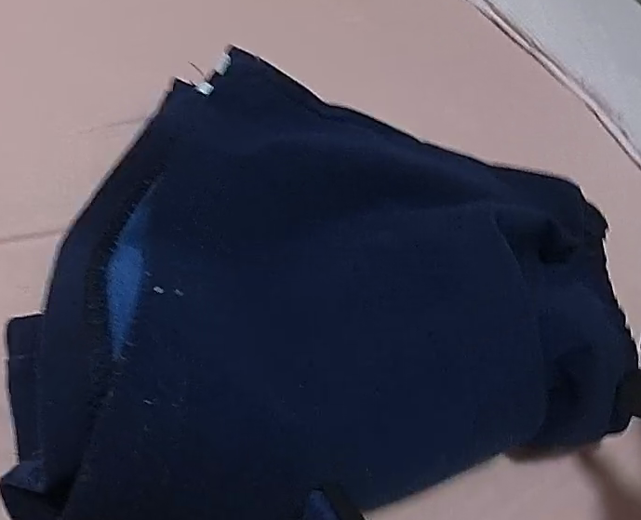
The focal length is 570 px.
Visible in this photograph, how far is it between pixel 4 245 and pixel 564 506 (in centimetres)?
25.7

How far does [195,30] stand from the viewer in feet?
1.06

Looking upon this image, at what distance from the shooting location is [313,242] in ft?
0.61

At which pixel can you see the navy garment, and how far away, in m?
(300,337), 0.165 m

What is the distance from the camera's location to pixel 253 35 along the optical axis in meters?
0.34

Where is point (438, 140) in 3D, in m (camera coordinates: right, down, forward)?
(0.077, -0.074, 0.350)

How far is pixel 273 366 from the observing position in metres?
0.15

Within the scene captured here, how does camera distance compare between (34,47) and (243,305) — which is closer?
(243,305)

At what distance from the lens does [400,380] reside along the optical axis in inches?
6.83

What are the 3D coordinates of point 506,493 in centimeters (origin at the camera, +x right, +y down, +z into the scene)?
(8.2, 9.0, 21.3)

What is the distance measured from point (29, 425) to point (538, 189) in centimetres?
24.7

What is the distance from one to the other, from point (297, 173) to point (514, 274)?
0.09 m

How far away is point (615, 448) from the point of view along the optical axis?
0.852ft

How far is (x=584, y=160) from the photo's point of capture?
0.45 meters

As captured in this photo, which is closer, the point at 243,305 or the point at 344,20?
the point at 243,305

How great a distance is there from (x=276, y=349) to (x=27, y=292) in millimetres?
90

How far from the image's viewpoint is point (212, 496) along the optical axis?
134 mm
